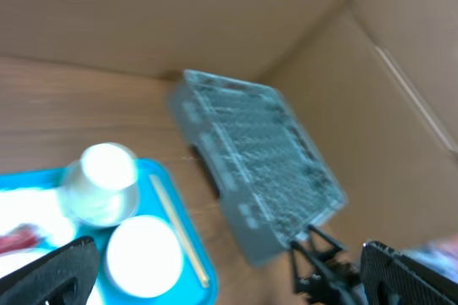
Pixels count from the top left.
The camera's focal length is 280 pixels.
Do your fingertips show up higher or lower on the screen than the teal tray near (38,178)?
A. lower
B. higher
A
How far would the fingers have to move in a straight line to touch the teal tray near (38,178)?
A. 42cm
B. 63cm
A
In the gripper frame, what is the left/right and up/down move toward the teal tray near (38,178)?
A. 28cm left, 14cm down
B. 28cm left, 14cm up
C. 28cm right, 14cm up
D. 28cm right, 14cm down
A
